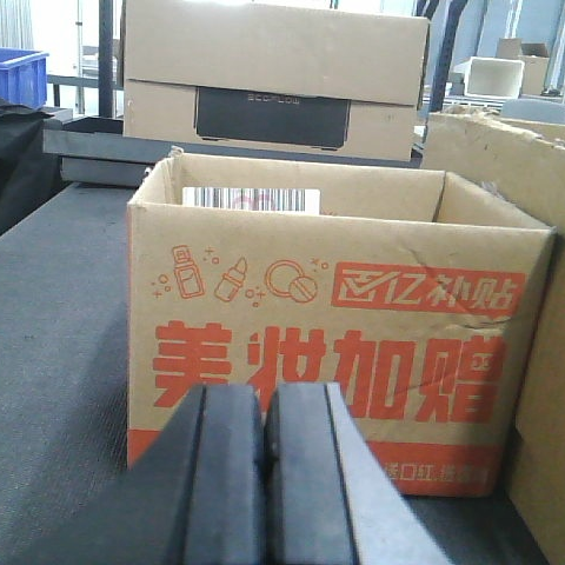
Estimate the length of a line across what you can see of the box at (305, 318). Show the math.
Actual size ≈ 19.4 cm
Endpoints: (131, 298), (528, 344)
Size in pixels = sqrt((528 - 131)^2 + (344 - 298)^2) = 400 px
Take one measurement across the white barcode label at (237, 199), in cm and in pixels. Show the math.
Actual size ≈ 9.4 cm
Endpoints: (182, 198), (319, 201)
Size in pixels = sqrt((319 - 182)^2 + (201 - 198)^2) = 137 px
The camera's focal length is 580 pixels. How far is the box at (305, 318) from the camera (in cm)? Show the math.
Depth = focal length * actual size / size in pixels = 580 * 19.4 / 400 = 28.1 cm
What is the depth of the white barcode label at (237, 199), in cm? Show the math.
Depth = focal length * actual size / size in pixels = 580 * 9.4 / 137 = 39.8 cm
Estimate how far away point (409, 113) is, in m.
0.923
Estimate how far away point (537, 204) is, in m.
0.300
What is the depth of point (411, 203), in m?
0.411
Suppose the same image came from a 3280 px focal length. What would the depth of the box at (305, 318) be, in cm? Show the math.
Depth = focal length * actual size / size in pixels = 3280 * 19.4 / 400 = 159.1 cm
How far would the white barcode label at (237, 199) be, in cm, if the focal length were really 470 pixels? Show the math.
Depth = focal length * actual size / size in pixels = 470 * 9.4 / 137 = 32.2 cm
